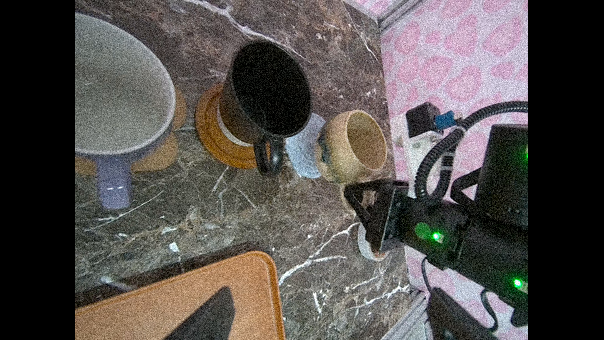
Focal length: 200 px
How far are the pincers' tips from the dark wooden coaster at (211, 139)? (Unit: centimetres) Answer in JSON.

{"value_cm": 23.9}

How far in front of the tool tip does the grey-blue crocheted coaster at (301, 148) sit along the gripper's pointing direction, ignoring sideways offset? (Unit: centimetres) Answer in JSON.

{"value_cm": 26.9}

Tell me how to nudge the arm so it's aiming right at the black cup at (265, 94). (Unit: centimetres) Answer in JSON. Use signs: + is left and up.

{"left_cm": 7.9, "up_cm": 6.3}

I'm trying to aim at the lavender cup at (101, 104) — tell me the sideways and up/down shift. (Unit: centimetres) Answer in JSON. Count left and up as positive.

{"left_cm": 21.5, "up_cm": 6.2}

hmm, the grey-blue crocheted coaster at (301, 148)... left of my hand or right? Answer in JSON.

{"value": "left"}

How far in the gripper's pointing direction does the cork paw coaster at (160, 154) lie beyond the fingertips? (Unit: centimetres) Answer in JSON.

{"value_cm": 15.5}

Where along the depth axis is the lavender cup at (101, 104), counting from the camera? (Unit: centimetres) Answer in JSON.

{"value_cm": 19.5}

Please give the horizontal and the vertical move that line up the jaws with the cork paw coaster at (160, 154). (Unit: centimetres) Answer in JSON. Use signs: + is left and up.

{"left_cm": 18.2, "up_cm": 1.2}

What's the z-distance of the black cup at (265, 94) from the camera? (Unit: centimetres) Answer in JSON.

{"value_cm": 27.1}

